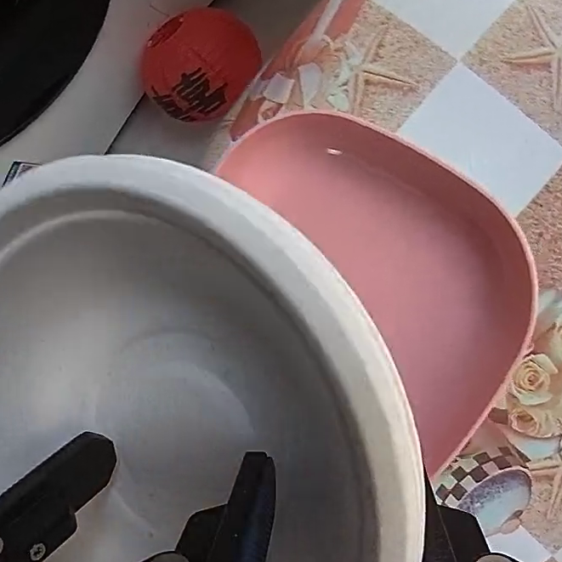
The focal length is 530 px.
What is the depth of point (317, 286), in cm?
8.1
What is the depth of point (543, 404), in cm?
21.3
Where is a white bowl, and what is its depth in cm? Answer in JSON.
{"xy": [128, 298], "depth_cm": 12.5}
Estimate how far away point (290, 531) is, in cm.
12.5
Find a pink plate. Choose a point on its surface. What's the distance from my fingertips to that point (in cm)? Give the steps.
Where the fingertips would meet: pixel (334, 476), depth: about 12.9 cm
Pink plate: pixel (435, 260), depth: about 19.9 cm
Ahead = object depth - fingertip depth = 19.9 - 12.9 = 7.0 cm
Right of the fingertips: about 4.0 cm
Down from the fingertips: about -6.4 cm
Straight-line distance = sqrt(ahead^2 + right^2 + down^2) = sqrt(7.0^2 + 4.0^2 + (-6.4)^2) = 10.3 cm
